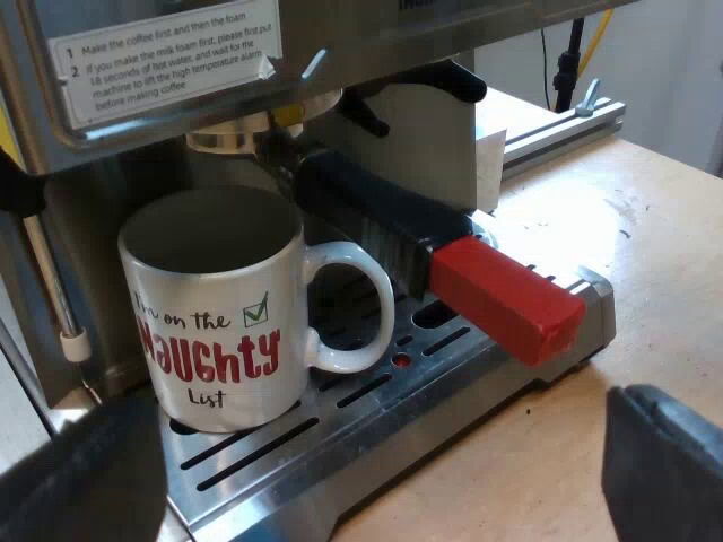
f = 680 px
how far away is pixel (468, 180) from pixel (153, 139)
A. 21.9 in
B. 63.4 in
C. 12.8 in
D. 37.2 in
C
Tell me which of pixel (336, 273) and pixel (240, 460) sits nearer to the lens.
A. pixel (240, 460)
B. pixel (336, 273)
A
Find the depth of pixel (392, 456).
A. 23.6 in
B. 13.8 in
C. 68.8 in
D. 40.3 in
B
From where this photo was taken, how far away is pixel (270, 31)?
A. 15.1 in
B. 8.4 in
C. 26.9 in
B
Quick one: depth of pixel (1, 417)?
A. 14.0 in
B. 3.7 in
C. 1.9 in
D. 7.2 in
A
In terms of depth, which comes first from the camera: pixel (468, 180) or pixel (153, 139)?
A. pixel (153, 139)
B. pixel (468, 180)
A
